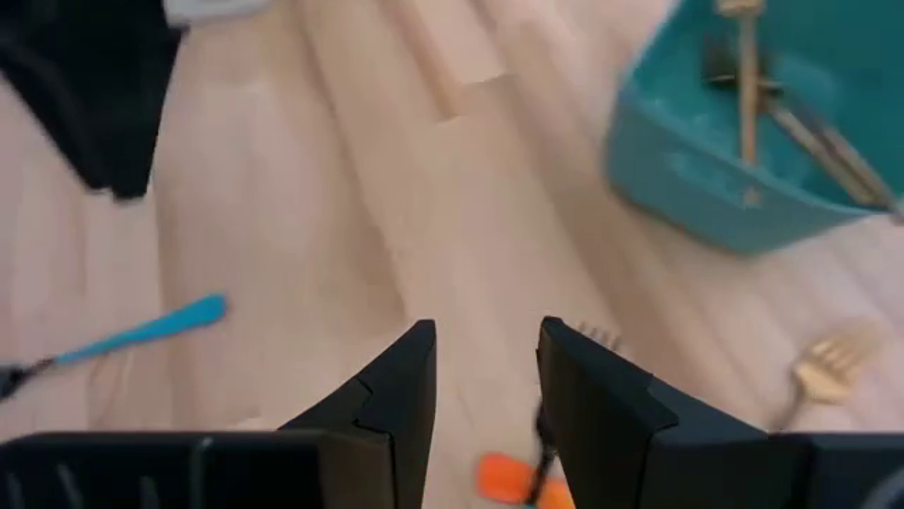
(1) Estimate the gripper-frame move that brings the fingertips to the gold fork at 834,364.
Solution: Go 19.8 centimeters right, 8.4 centimeters down and 11.4 centimeters forward.
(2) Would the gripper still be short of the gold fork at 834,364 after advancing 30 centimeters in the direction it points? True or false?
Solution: False.
